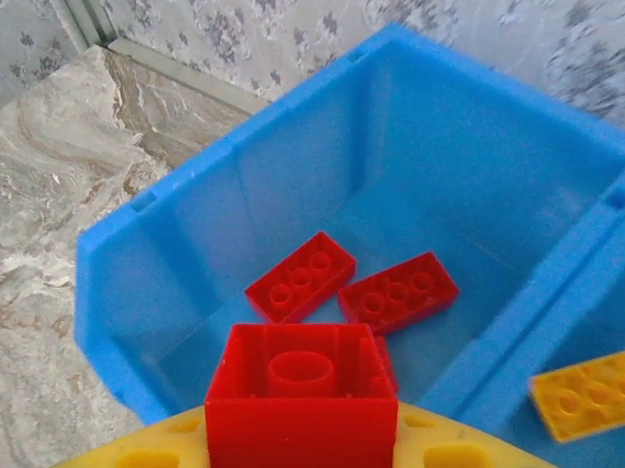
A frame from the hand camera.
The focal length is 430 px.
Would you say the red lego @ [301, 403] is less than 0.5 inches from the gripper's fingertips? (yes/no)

no

